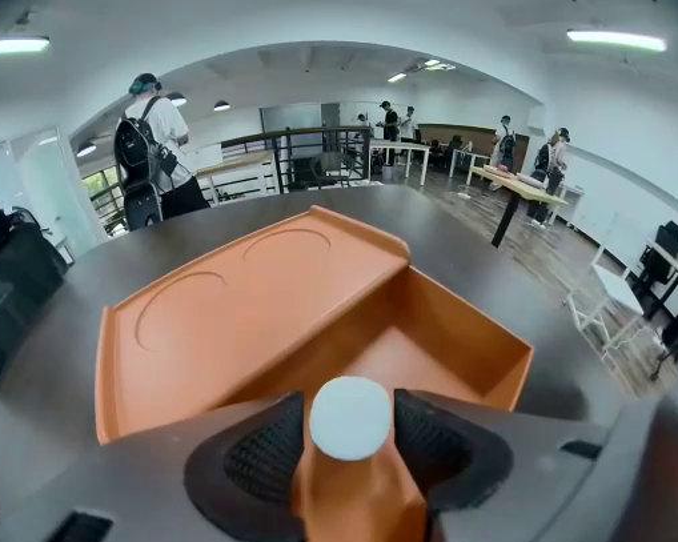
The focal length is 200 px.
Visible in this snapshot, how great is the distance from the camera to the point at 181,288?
0.477 feet

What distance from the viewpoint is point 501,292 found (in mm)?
227

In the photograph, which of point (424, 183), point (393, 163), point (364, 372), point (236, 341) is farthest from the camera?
point (393, 163)

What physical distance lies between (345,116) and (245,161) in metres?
3.90

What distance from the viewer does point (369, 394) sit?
0.08m

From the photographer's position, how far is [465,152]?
3.87 metres

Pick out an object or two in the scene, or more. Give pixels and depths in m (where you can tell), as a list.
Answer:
- tray (449,342): 0.153 m
- backpack (156,149)

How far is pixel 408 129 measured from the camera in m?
4.53

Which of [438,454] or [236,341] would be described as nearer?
[438,454]

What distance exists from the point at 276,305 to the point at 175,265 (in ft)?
1.01

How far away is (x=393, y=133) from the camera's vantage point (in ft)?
14.21

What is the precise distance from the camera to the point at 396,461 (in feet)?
0.32

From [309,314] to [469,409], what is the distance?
3.84 inches

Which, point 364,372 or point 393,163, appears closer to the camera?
point 364,372

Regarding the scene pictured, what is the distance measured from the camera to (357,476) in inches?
3.60

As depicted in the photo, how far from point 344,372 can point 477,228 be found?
279.2 cm

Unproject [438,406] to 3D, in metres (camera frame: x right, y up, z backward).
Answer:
(0.038, -0.051, -0.061)

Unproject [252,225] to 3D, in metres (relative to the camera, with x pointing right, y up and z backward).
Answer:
(-0.180, 0.097, -0.403)
